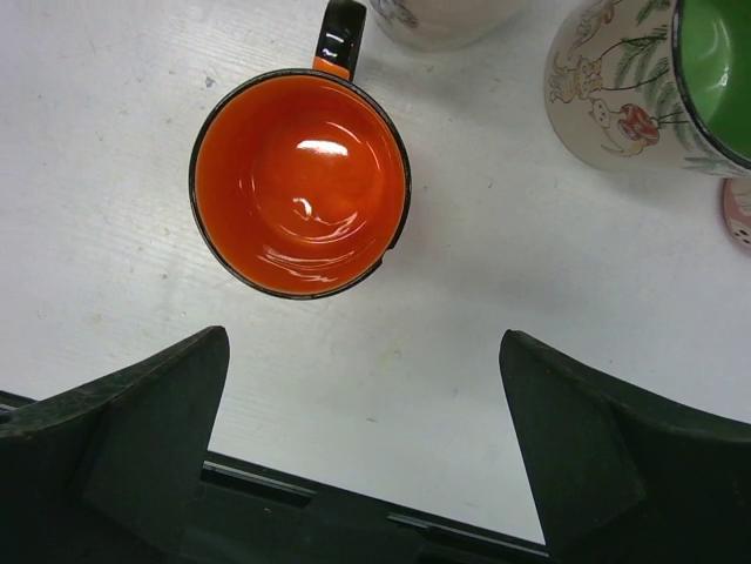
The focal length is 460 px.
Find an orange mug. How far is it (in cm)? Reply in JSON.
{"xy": [300, 182], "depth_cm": 25.6}
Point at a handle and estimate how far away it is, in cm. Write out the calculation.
Position in the image: (340, 38)
Endpoints: (321, 32), (361, 42)
Apparent size = √((361 − 321)² + (42 − 32)²) = 41 px
Real size ≈ 1.6 cm
Depth = focal length × real size ÷ apparent size = 460 × 1.6 ÷ 41 = 18.0 cm
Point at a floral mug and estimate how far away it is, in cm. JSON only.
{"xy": [648, 76], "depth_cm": 16.4}
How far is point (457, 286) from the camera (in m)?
0.280
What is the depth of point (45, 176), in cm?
25.8
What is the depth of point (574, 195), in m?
0.268
